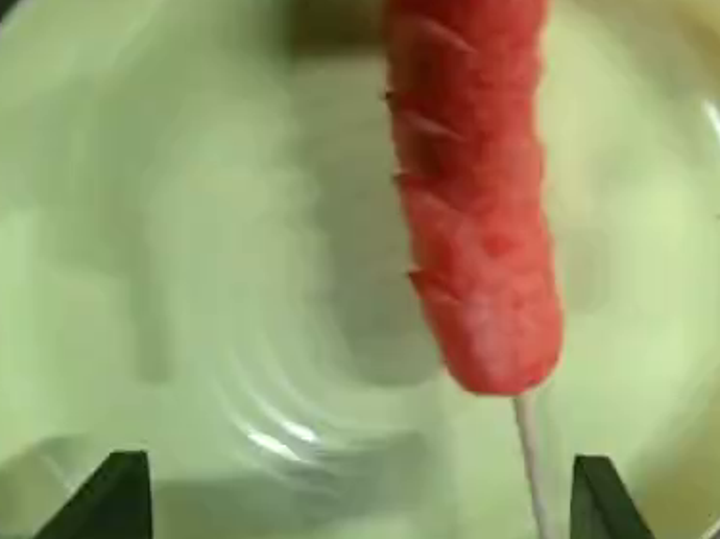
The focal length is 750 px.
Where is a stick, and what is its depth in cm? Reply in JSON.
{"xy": [538, 501], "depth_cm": 17.5}
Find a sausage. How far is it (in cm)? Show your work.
Position in the image: (484, 127)
Edges: (392, 122), (534, 119)
Span in the image = √((534 - 392)² + (122 - 119)²) = 142 px
Actual span ≈ 2.4 cm
Depth = focal length × actual span / span in the image = 750 × 2.4 / 142 = 12.7 cm
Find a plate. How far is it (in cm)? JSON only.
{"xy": [75, 204], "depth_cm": 14.5}
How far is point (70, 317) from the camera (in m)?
0.152
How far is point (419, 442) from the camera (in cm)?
17.6
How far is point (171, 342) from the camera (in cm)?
15.8
